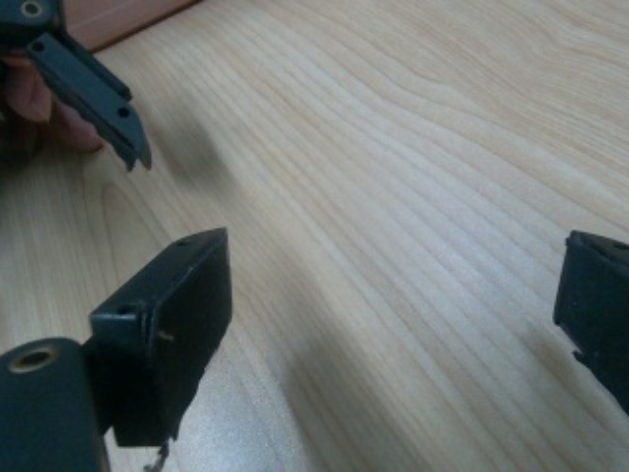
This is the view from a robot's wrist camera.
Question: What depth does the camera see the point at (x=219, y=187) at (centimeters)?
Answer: 16 centimeters.

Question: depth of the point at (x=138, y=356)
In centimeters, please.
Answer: 6 centimeters.

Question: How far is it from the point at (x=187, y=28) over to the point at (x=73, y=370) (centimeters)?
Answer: 22 centimeters.

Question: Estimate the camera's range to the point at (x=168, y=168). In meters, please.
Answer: 0.17 meters.

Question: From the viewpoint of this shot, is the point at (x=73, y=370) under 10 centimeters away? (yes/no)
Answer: Yes.

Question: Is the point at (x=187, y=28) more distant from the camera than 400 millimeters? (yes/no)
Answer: No.

